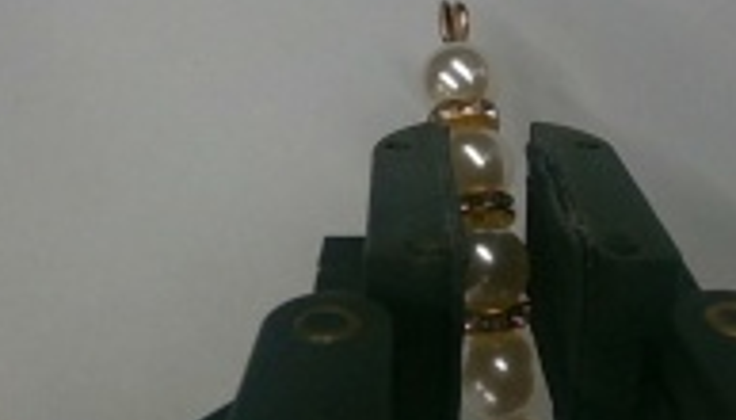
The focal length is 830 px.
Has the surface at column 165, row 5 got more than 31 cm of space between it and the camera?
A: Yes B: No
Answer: B
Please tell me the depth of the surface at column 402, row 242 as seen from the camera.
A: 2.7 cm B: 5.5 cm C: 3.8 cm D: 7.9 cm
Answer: D
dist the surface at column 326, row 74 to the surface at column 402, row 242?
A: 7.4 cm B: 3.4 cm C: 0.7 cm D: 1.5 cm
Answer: A
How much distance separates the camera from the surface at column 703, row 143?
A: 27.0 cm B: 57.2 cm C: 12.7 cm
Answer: C
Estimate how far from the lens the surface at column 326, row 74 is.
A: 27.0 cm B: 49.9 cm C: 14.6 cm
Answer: C
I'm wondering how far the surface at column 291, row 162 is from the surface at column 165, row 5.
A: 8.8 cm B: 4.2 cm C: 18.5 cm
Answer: B
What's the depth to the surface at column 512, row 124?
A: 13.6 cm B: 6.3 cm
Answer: A
